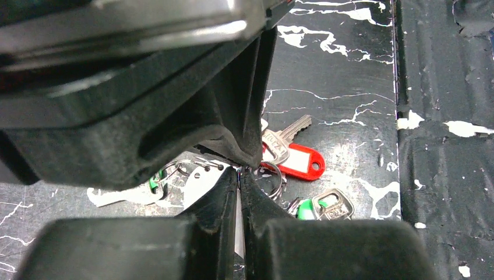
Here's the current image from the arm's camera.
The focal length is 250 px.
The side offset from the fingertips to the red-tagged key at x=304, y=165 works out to 4 centimeters to the right.
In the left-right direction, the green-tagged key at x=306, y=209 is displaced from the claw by 4 centimeters to the right.
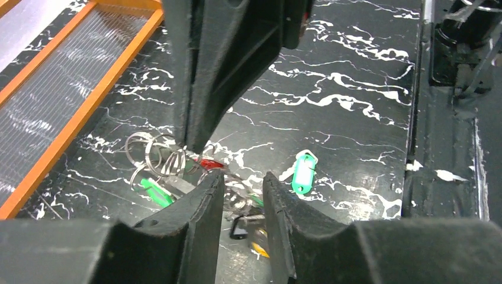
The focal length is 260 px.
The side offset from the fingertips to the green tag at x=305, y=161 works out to 7 centimeters to the right.
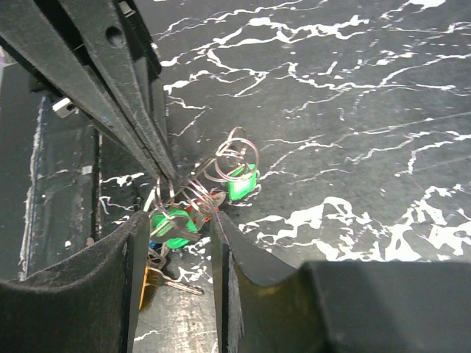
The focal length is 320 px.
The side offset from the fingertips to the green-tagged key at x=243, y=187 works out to 5 centimeters to the right.
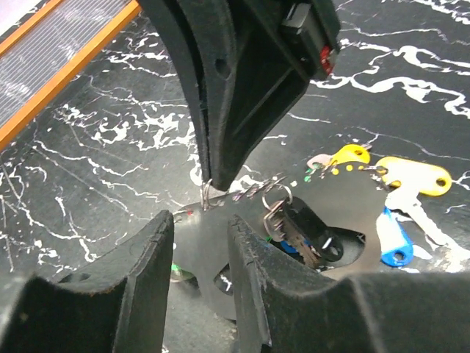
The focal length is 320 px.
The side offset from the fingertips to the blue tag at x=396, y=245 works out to 13 centimeters to the right.
